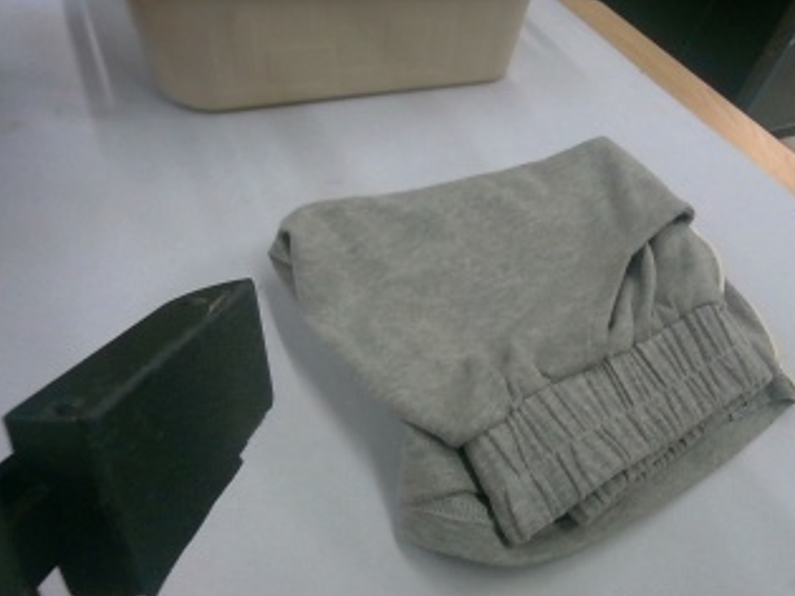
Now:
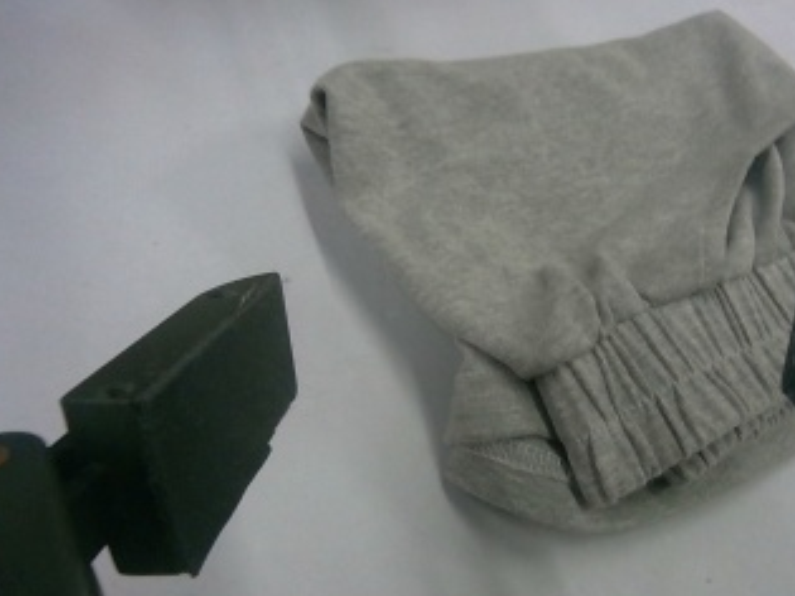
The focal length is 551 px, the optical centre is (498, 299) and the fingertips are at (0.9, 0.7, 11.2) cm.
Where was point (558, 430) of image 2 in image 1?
[483, 486]
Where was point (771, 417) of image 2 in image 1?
[655, 462]
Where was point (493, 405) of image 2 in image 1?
[430, 470]
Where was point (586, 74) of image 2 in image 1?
[499, 196]
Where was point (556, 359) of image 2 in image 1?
[476, 430]
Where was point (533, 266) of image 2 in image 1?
[461, 356]
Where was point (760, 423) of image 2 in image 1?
[646, 466]
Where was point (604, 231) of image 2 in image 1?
[518, 322]
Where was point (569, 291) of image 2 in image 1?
[485, 376]
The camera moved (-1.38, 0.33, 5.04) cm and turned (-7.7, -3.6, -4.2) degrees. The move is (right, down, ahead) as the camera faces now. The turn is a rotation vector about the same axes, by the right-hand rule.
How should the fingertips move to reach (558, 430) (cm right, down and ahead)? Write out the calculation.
Match in image 1: (483, 486)
Lens distortion: small
With the camera's turn undone = (483, 486) rotated by (7.7, 3.6, 4.2) degrees = (507, 406)
Parallax in x = 507 − 558 = -51 px
Pixels from centre = 507 − 498 = 9 px
Depth = (focal length × move right − pixels from centre × move ahead) / parallax = (551 × (-1.38) − 9 × 5.04) / (-51) = (-760.38 − 45.36) / (-51) = -805.74 / (-51) = 15.8 cm
Right of the camera = (x − centre x) × depth / focal length = (558 − 498) × 15.8 / 551 = 1.7 cm
Down from the camera = (y − centre y) × depth / focal length = (430 − 299) × 15.8 / 551 = 3.8 cm
From the fingertips = (right, down, depth) − fingertips = (1.7, 3.8, 15.8) − (0.9, 0.7, 11.2) = (0.8, 3.1, 4.6) cm
If I closed now, would that point be between the fingertips? no
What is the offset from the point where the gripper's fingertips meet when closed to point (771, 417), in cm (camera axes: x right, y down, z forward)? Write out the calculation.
Match in image 1: (655, 462)
Lens distortion: small
With the camera's turn undone = (655, 462) rotated by (7.7, 3.6, 4.2) degrees = (678, 398)
Parallax in x = 678 − 771 = -93 px
Pixels from centre = 678 − 498 = 180 px
Depth = (focal length × move right − pixels from centre × move ahead) / parallax = (551 × (-1.38) − 180 × 5.04) / (-93) = (-760.38 − 907.2) / (-93) = -1667.58 / (-93) = 17.9 cm
Right of the camera = (x − centre x) × depth / focal length = (771 − 498) × 17.9 / 551 = 8.9 cm
Down from the camera = (y − centre y) × depth / focal length = (417 − 299) × 17.9 / 551 = 3.8 cm
From the fingertips = (right, down, depth) − fingertips = (8.9, 3.8, 17.9) − (0.9, 0.7, 11.2) = (8.0, 3.1, 6.7) cm
If I closed now, would that point be between the fingertips? no
